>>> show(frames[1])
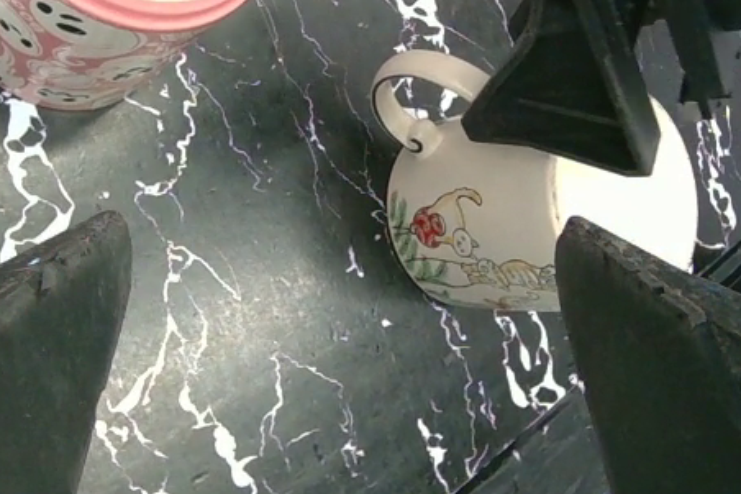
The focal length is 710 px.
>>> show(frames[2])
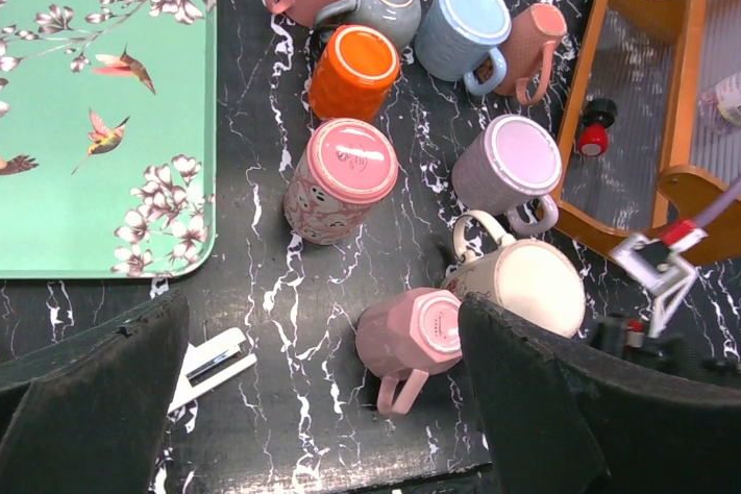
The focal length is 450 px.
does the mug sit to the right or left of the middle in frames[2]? Right.
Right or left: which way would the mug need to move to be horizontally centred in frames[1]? Left.
